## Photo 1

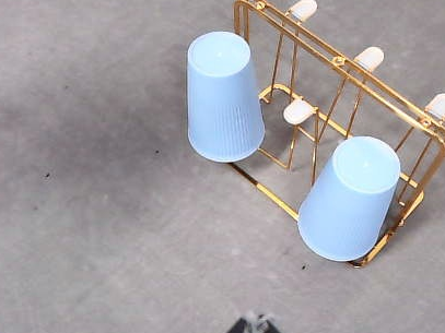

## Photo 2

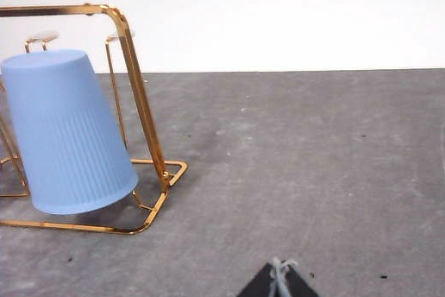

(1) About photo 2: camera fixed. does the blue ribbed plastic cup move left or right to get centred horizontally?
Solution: right
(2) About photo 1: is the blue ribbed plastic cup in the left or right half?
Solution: right
